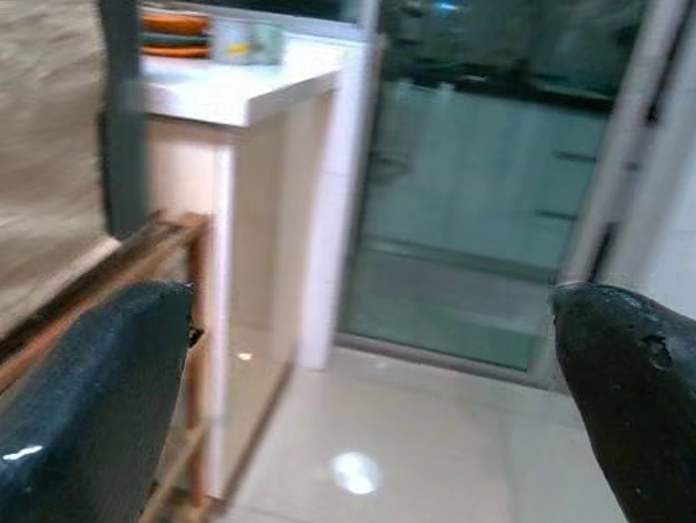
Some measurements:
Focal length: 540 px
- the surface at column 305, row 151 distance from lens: 1.003 m.
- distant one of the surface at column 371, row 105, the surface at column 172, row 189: The surface at column 371, row 105.
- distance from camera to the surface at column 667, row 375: 0.071 m.
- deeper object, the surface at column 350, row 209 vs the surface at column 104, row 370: The surface at column 350, row 209.
